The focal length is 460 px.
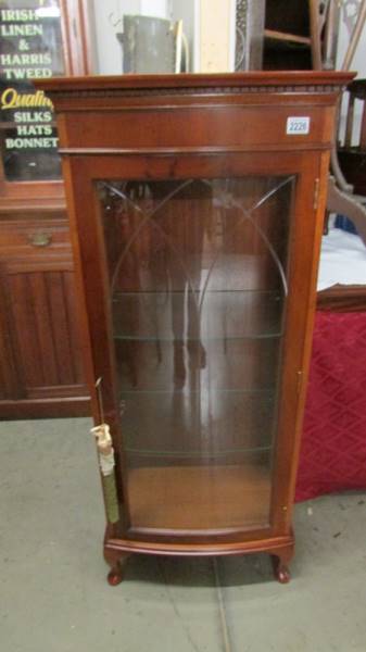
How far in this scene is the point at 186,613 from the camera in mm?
1156

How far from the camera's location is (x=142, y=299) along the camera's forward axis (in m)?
1.05

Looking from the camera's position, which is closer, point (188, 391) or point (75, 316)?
point (188, 391)

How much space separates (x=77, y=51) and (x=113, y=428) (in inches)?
45.2

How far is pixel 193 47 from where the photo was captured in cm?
93

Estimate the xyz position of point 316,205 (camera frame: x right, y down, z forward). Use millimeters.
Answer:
(237, -213, 824)

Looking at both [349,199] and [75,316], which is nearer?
[349,199]

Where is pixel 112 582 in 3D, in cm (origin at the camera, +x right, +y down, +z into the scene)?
(-19, 68, 122)

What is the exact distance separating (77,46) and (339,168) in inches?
34.4

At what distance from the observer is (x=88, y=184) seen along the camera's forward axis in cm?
81

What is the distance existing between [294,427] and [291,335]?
0.74ft

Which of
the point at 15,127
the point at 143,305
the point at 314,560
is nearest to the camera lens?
the point at 143,305

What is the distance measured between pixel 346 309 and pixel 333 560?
696 mm

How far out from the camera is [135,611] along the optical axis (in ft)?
3.82

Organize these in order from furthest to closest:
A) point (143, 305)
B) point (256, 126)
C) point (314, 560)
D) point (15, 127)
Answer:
point (15, 127) → point (314, 560) → point (143, 305) → point (256, 126)

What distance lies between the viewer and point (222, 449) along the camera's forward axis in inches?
46.0

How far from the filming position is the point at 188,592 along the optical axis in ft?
3.97

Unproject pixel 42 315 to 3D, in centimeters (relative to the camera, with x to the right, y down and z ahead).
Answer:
(-52, -4, 173)

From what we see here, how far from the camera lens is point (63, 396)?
6.12 ft

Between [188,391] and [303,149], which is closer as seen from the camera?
[303,149]

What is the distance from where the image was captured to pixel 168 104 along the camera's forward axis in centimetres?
75

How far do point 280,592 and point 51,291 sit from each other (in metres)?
1.21

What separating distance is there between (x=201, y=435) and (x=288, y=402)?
0.26 metres
